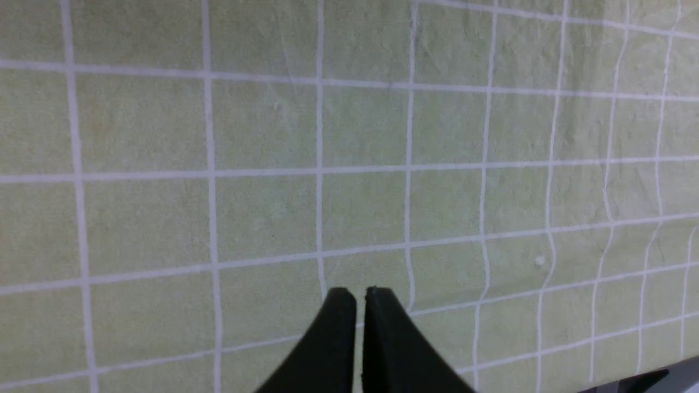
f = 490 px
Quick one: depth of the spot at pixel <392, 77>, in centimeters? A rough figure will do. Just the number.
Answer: 23
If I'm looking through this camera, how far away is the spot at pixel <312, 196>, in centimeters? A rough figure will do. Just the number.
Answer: 22
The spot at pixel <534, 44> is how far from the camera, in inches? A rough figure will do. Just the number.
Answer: 10
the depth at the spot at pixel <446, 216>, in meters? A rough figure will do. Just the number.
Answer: 0.26
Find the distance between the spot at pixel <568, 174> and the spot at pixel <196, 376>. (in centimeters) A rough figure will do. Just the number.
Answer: 23
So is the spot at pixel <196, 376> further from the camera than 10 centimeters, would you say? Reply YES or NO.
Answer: YES
